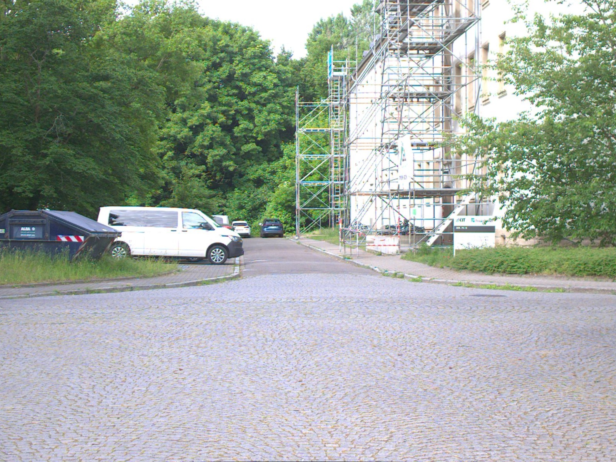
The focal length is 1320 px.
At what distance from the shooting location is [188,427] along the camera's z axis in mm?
9334

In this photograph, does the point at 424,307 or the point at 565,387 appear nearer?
the point at 565,387

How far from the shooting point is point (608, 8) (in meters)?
39.7

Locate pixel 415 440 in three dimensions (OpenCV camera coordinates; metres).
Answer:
(0.73, 1.41, 8.97)

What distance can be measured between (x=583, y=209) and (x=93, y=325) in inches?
790

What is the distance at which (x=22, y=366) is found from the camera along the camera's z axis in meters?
13.2

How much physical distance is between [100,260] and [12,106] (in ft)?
99.0

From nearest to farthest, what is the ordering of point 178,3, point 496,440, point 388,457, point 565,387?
point 388,457, point 496,440, point 565,387, point 178,3

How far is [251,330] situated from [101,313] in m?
3.86

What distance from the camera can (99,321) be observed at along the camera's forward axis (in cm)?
1876

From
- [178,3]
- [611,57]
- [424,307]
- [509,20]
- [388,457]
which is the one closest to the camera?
[388,457]

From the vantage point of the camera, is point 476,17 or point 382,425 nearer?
point 382,425

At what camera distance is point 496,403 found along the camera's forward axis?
34.9ft

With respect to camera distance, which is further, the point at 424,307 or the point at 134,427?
the point at 424,307

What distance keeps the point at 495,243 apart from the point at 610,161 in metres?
7.13

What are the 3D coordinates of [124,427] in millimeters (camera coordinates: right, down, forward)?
(-1297, 1380, 9341)

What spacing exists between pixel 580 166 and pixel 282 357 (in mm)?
21831

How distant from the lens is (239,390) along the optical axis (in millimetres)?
11391

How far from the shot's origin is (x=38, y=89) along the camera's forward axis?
65959mm

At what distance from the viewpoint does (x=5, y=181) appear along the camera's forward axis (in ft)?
198

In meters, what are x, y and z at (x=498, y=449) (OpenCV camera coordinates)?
(1.24, 1.41, 8.60)

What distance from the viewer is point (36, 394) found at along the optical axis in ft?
36.4

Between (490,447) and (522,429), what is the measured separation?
0.81 m
